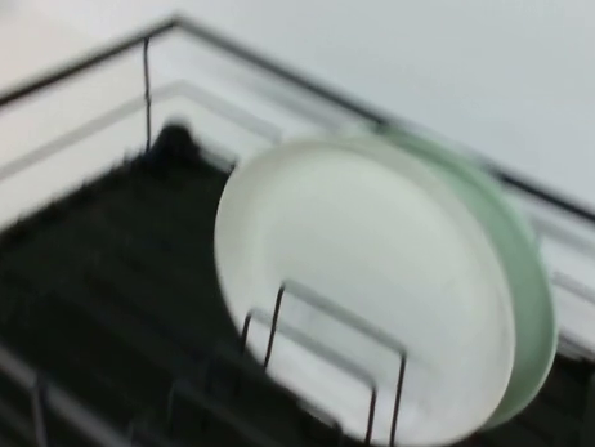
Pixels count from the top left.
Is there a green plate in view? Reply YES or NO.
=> YES.
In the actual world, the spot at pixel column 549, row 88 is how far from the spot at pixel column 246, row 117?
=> About 9.4 in.
